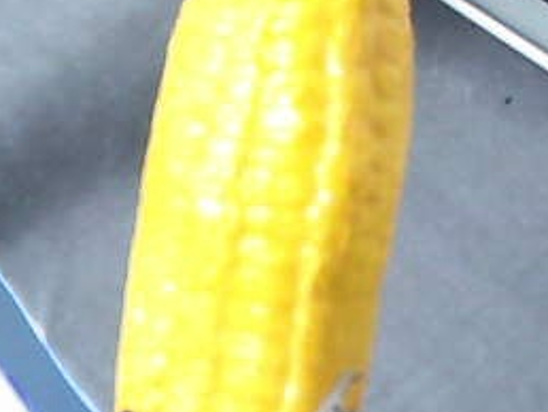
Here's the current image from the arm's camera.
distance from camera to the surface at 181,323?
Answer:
5 inches
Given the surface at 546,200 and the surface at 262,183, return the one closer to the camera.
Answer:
the surface at 262,183
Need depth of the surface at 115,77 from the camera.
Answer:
22 inches
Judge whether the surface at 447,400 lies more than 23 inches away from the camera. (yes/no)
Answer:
no
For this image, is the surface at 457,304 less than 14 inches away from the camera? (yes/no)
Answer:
no
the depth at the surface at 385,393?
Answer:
17 inches
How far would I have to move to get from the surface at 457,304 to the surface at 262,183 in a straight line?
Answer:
14 inches
